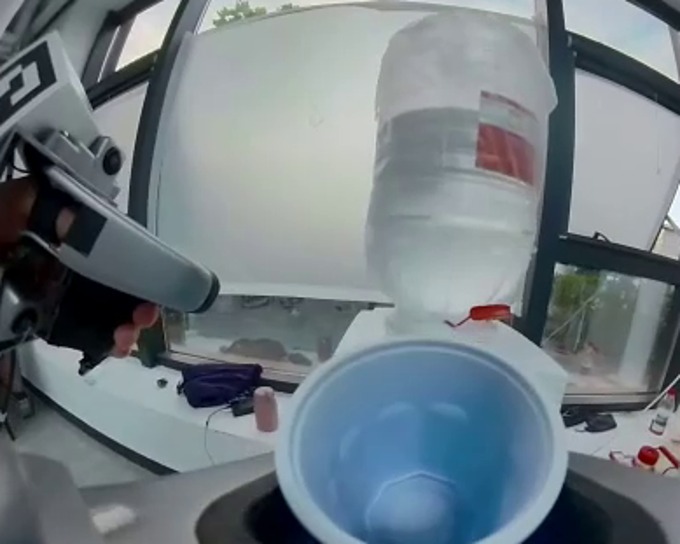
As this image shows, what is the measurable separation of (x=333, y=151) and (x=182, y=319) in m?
1.106

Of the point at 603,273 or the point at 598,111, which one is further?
the point at 603,273

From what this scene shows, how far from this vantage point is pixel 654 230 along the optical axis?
0.704 meters

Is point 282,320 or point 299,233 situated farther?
point 282,320

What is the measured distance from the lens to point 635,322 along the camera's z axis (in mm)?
741

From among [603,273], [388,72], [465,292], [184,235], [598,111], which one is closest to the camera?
[465,292]

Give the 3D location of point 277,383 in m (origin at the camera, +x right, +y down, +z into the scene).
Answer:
(-0.265, 0.432, 1.026)

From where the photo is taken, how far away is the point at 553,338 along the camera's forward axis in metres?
0.906

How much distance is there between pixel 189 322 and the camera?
1358 millimetres

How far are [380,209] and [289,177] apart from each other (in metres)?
0.779

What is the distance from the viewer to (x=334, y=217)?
3.224 feet

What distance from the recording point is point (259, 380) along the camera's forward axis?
1.051m

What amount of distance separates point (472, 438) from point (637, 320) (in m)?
1.496

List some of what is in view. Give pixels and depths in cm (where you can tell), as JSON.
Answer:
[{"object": "white water dispenser", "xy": [537, 364]}, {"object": "cup", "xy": [418, 462], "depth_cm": 9.3}, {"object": "dark bag", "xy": [222, 383], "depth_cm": 94.5}, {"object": "pink bottle", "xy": [266, 410], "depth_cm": 79.4}]

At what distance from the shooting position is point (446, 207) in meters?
0.273

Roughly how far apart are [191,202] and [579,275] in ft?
5.692

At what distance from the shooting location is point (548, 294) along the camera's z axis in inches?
27.56

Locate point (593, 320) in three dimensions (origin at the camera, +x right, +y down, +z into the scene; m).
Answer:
(1.138, 0.195, 0.834)
